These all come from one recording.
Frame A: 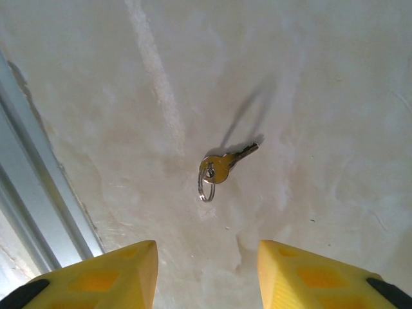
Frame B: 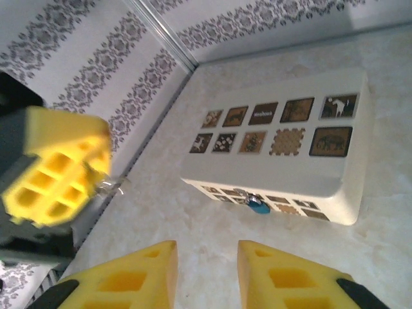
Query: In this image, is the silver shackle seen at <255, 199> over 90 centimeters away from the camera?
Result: no
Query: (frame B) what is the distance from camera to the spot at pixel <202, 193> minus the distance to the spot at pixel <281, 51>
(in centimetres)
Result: Something like -9.2 centimeters.
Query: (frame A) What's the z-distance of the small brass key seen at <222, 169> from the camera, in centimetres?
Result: Close to 11.7 centimeters.
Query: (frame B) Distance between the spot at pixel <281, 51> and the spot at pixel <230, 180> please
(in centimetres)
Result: About 38.6 centimeters.
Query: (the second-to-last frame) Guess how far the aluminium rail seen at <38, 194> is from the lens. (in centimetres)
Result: 14.9 centimeters.
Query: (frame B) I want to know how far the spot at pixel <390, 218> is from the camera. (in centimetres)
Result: The camera is 27.4 centimeters from the spot at pixel <390, 218>.
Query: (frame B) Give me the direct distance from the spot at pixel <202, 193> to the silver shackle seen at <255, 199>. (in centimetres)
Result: My estimate is 15.5 centimeters.
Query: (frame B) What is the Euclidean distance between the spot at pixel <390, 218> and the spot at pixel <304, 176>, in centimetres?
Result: Straight line: 10.9 centimeters.
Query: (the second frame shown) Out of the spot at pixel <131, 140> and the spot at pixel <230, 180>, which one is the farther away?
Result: Farther: the spot at pixel <131, 140>
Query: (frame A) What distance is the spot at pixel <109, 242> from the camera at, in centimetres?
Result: It's about 15.2 centimeters away.
